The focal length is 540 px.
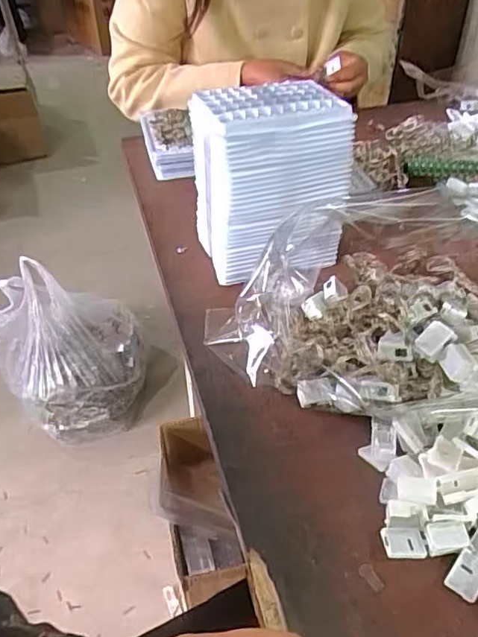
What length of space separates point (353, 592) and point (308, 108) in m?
0.387

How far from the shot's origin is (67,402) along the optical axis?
1.225 metres

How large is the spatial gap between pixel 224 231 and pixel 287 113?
11.7 cm

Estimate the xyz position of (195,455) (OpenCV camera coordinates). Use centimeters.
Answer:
(-7.7, 24.6, 96.4)

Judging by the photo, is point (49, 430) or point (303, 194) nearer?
point (303, 194)

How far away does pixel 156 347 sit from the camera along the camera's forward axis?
1522 mm

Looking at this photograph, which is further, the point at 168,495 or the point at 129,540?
the point at 129,540

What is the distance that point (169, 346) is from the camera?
5.076 ft

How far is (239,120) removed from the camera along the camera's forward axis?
0.468 m

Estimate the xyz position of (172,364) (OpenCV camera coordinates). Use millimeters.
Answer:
(-179, 126, 1472)

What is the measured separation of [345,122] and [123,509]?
0.934 meters

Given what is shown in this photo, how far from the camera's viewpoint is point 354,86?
90.4 centimetres

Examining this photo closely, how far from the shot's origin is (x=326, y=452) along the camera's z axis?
407 mm

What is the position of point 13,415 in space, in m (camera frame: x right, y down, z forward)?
(-0.530, 0.229, 1.281)

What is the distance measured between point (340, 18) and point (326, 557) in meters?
0.943

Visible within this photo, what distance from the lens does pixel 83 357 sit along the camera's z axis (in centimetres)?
124.3

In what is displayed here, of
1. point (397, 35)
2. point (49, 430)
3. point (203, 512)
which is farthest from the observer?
point (397, 35)

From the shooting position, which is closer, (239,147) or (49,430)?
(239,147)

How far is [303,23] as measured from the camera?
3.173 ft

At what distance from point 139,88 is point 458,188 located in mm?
585

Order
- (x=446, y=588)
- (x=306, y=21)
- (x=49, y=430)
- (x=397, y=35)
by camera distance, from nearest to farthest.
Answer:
(x=446, y=588) → (x=306, y=21) → (x=49, y=430) → (x=397, y=35)

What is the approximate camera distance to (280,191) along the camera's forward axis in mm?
503

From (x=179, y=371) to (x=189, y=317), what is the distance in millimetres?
972
